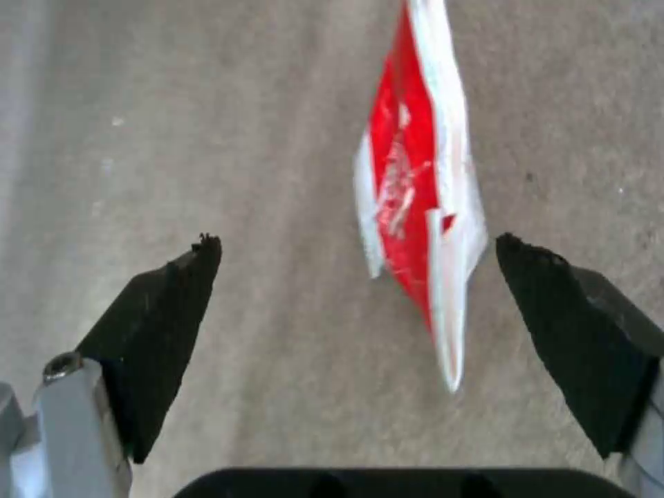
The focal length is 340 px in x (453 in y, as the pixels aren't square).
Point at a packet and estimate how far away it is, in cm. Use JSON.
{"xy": [414, 202], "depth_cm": 19.7}
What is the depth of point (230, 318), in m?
0.28
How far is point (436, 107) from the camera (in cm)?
17.3
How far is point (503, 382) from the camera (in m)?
0.23
